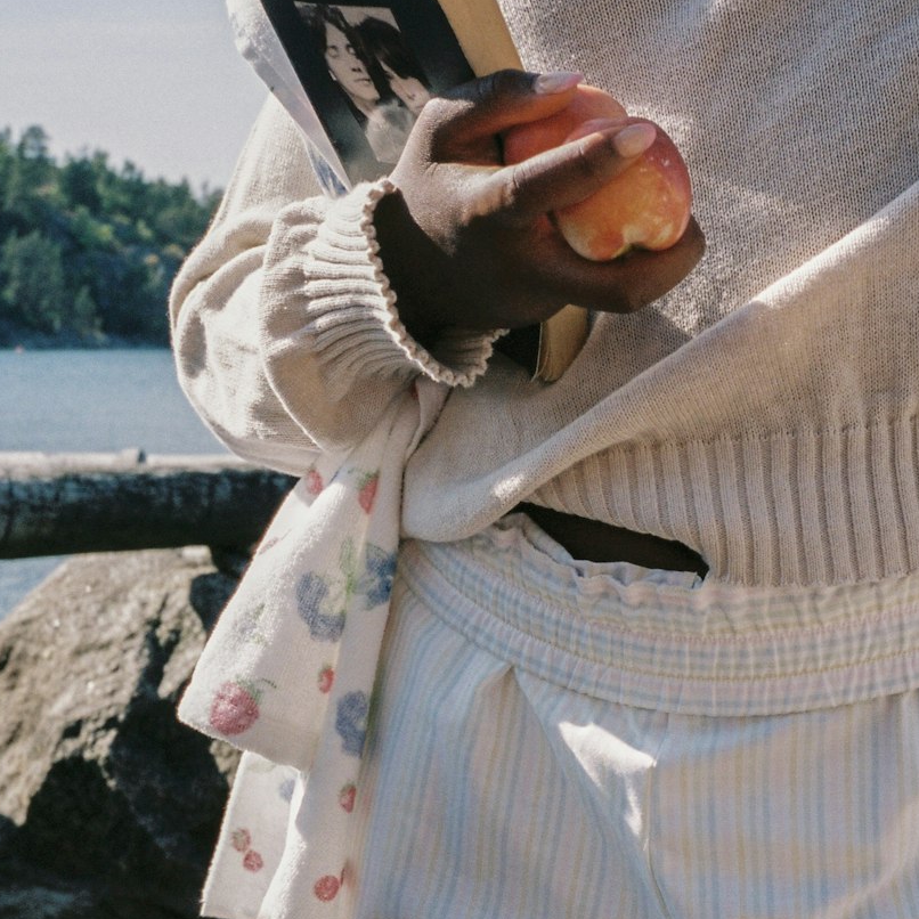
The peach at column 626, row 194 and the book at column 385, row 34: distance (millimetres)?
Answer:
About 136 millimetres.
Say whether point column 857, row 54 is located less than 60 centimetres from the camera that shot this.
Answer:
No.
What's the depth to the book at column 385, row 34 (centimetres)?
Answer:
About 97.7 centimetres.
